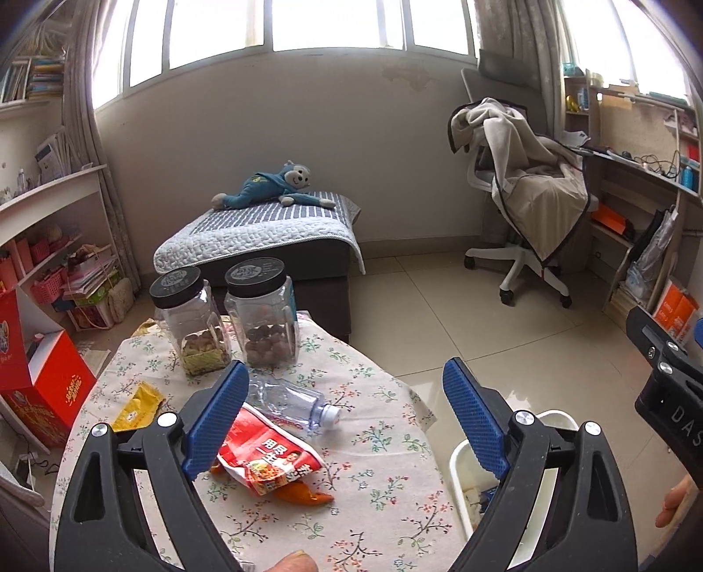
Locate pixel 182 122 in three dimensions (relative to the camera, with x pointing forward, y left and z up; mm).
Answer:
(872, 733, 754)

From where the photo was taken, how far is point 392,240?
52.13 inches

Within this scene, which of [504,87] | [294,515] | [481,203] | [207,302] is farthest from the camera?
[481,203]

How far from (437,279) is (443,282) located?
3.7 centimetres

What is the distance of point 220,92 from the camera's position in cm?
84.5

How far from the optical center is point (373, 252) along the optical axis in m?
1.336

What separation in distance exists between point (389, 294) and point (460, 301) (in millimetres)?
285

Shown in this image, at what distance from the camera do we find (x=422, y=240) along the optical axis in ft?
4.399

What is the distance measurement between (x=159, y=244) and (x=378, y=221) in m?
1.119

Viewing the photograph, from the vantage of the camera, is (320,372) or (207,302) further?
(320,372)

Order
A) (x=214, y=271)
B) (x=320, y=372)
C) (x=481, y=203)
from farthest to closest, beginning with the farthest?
(x=481, y=203), (x=214, y=271), (x=320, y=372)

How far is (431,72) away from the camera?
0.914 meters

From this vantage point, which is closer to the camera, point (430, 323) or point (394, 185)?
point (430, 323)

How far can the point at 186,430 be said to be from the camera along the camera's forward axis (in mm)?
66

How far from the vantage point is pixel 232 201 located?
0.848m

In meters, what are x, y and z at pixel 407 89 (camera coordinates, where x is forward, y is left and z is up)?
(0.956, -0.277, 0.912)

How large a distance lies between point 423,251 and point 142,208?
1.471m

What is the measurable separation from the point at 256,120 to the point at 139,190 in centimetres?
67.3

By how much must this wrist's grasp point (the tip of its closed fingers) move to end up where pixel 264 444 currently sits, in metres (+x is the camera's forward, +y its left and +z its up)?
(0.141, 0.095, -0.143)

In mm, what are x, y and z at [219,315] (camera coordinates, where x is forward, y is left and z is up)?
(427, 217, -41)

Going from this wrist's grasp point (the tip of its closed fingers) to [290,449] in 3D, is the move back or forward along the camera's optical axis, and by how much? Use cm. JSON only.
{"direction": "forward", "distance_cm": 13.2}

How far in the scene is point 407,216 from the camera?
1281 millimetres

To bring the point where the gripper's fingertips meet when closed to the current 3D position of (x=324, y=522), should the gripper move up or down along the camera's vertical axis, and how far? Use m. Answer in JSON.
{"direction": "down", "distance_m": 0.215}

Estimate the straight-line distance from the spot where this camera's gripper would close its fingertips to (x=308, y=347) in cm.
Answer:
34.1

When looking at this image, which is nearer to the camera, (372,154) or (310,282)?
(310,282)

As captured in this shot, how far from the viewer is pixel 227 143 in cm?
97.6

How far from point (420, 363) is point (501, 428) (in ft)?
2.373
